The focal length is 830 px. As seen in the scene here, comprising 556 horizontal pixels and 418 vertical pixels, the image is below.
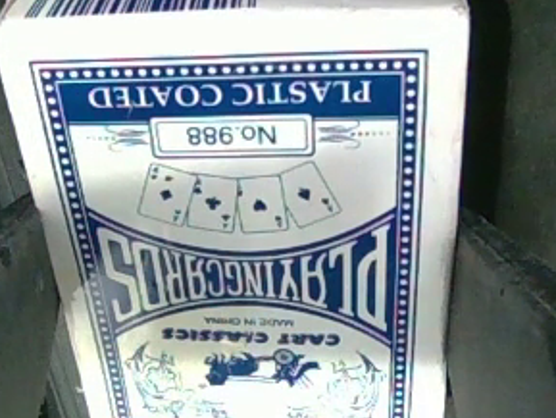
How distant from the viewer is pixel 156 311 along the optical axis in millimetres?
140

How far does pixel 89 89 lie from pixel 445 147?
0.05 metres

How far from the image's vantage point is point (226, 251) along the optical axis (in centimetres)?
13.0

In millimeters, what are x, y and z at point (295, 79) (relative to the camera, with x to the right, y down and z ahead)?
(2, -18, 112)

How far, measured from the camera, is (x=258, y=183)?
4.82 inches

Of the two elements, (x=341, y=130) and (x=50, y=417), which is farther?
(x=50, y=417)

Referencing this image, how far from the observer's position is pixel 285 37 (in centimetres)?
10.9

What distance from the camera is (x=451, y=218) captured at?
125 millimetres

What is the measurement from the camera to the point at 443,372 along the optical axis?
144 millimetres

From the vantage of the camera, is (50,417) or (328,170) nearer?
(328,170)

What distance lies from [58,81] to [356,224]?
1.89 inches

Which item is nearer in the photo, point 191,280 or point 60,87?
point 60,87

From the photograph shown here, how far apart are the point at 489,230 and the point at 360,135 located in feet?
0.09

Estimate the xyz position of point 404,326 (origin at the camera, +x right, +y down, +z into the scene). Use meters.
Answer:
(0.020, 0.019, 0.138)

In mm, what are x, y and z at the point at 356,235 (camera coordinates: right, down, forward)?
(12, 4, 127)

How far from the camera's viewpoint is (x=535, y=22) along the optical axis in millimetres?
115

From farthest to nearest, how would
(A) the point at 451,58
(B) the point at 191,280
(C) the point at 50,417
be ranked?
(C) the point at 50,417
(B) the point at 191,280
(A) the point at 451,58

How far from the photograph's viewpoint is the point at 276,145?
0.12 metres

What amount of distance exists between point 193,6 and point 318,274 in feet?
0.15

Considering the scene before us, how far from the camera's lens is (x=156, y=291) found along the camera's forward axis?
0.14 meters

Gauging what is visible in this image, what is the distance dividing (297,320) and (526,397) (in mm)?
49

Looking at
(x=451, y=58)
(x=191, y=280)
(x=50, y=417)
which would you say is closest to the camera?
(x=451, y=58)

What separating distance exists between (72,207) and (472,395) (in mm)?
65
